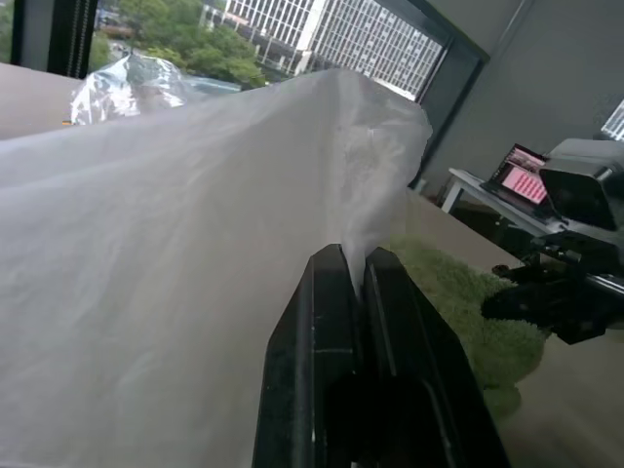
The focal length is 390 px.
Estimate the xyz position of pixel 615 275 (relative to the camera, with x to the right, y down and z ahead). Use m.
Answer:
(0.156, 0.021, 0.193)

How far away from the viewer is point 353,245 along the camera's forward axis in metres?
0.083

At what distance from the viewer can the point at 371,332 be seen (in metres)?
0.066

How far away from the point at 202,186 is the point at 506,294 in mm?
161

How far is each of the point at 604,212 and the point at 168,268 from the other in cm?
20.8

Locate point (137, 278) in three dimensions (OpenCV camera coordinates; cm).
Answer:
(-4.4, 1.1, 9.7)

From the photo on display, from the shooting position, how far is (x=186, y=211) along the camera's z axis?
0.108 metres

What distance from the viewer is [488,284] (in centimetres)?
18.8

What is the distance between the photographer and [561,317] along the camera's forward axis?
202 millimetres

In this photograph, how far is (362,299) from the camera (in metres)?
0.074

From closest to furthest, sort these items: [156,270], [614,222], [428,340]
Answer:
[428,340] < [156,270] < [614,222]

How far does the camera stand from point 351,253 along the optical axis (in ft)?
0.267

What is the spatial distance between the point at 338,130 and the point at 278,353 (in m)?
0.079

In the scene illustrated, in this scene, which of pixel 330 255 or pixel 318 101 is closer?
pixel 330 255

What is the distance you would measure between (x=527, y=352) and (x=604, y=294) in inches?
1.97

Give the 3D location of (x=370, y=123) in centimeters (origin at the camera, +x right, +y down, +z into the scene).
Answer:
(1.8, -3.3, 11.5)

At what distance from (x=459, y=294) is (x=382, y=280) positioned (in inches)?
4.56

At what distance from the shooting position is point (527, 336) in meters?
0.190

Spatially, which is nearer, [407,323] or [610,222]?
[407,323]

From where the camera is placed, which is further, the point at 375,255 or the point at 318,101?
the point at 318,101

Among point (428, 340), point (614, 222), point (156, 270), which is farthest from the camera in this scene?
point (614, 222)

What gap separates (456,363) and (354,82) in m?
0.100

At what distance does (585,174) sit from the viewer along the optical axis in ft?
0.617
